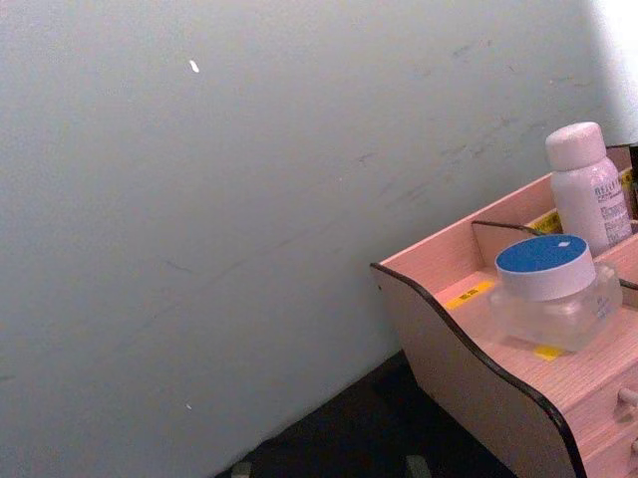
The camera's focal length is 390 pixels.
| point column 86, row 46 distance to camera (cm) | 29.7 |
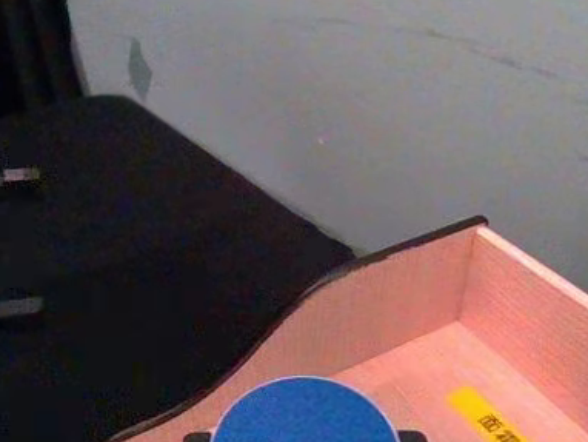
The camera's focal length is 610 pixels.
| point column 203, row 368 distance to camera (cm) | 38.3 |
